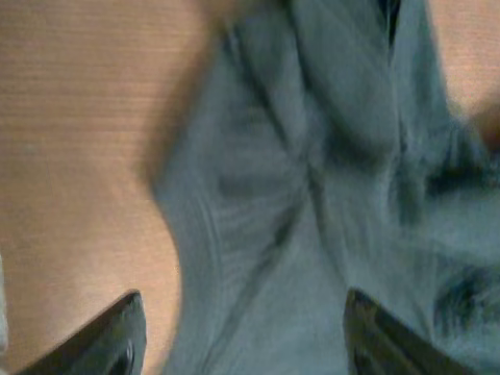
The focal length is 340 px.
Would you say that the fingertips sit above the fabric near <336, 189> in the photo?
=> no
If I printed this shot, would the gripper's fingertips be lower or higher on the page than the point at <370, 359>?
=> higher
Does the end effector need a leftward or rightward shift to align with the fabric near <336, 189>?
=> right
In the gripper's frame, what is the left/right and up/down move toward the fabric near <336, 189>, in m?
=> right by 0.061 m, then down by 0.030 m
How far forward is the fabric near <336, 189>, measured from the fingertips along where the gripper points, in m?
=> 0.137 m
